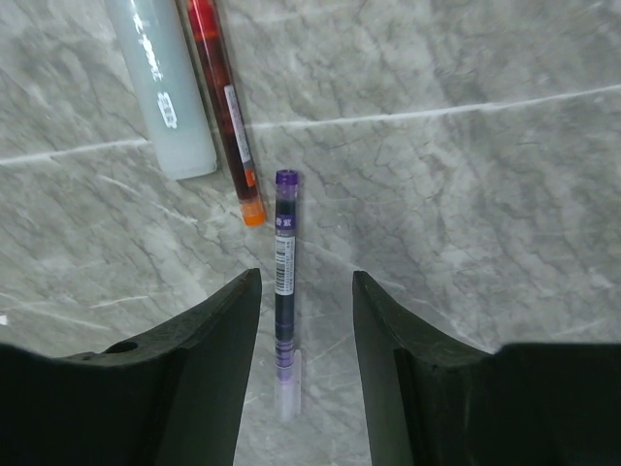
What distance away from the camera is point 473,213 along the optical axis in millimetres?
176

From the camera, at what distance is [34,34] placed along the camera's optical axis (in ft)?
0.477

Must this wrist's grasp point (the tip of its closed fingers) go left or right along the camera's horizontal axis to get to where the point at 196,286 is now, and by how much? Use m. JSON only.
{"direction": "left", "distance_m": 0.055}

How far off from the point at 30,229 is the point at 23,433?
0.575 ft

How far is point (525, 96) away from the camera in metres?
0.157

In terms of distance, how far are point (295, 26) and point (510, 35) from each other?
0.276 feet

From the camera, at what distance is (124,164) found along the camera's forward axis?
16.5 cm

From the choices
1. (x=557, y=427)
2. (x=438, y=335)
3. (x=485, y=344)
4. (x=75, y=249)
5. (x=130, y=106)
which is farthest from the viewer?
(x=485, y=344)

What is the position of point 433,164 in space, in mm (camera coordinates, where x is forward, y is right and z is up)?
(167, 51, 29)

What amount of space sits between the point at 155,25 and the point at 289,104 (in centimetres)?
5.5

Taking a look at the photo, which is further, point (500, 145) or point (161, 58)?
point (500, 145)

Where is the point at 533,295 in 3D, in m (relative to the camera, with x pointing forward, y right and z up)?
(0.195, 0.111, -0.033)

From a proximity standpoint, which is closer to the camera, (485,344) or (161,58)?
(161,58)

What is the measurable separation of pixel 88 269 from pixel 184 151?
3.38 inches

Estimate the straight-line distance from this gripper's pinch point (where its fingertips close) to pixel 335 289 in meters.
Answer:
0.046

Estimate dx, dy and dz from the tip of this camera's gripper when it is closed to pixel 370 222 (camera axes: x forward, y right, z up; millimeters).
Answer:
(28, 30, 22)

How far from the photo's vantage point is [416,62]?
151mm

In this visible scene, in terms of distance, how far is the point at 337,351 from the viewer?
0.207m

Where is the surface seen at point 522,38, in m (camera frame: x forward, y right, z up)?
(0.148, 0.080, 0.075)

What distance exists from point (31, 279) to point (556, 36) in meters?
0.259

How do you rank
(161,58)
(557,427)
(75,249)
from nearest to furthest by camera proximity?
(557,427) → (161,58) → (75,249)

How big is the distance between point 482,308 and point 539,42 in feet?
0.408

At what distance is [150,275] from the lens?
0.187 metres

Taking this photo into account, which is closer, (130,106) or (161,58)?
(161,58)

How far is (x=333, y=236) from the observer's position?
18.0 centimetres

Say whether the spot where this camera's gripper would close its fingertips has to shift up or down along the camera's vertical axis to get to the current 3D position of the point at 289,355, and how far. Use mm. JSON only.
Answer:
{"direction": "down", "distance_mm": 46}

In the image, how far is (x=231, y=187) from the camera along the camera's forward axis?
17.0 centimetres
